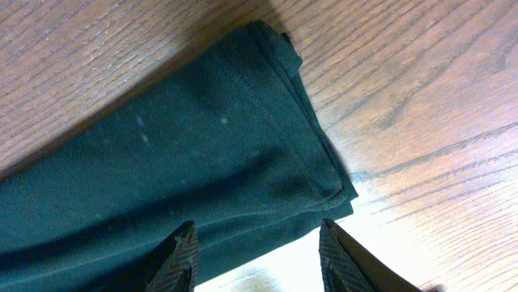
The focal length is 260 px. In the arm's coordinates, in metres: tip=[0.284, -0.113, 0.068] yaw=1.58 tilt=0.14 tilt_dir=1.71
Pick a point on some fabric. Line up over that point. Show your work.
Fabric: pixel (211, 154)
Where the gripper would land: (240, 151)
Offset right in the picture ≈ -0.018 m
Offset up in the picture ≈ -0.002 m
Picture right, in the arm's axes = (cos(yaw), sin(yaw)) = (cos(1.58), sin(1.58)) = (-0.009, 1.000)
Picture up, in the arm's axes = (-sin(yaw), cos(yaw)) = (-1.000, -0.009)
Move = offset right × picture right + offset up × picture up = -0.018 × (-0.009, 1.000) + (-0.002) × (-1.000, -0.009) = (0.002, -0.018) m
Goal = tip + move = (0.284, -0.113) + (0.002, -0.018) = (0.286, -0.131) m
Distance to move = √(0.002² + (-0.018)²) = 0.018 m
Lined up to begin with (within 0.02 m)? 0.018 < 0.02, so yes
